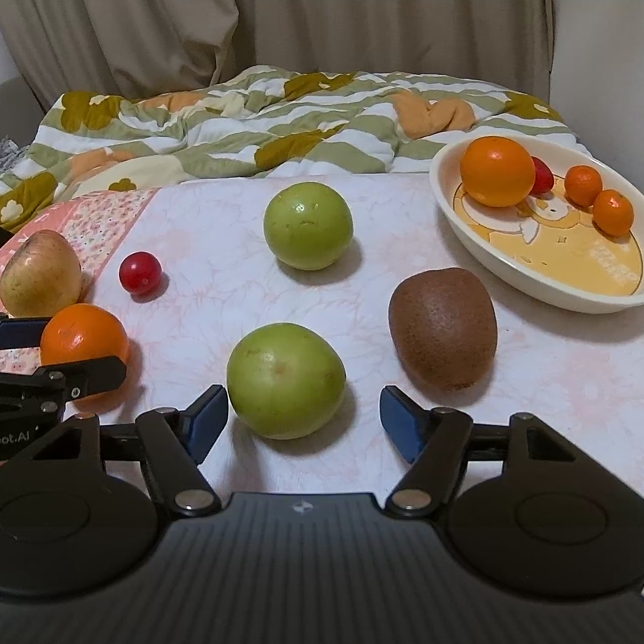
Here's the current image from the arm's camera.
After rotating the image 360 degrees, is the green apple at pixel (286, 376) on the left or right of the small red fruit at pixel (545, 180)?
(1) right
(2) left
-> 2
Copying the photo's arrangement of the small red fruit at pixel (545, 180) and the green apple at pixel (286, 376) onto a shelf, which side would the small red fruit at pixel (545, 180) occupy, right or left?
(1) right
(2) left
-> 1
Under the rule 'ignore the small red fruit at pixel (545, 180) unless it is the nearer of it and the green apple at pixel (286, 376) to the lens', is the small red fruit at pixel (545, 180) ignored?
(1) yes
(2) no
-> 1
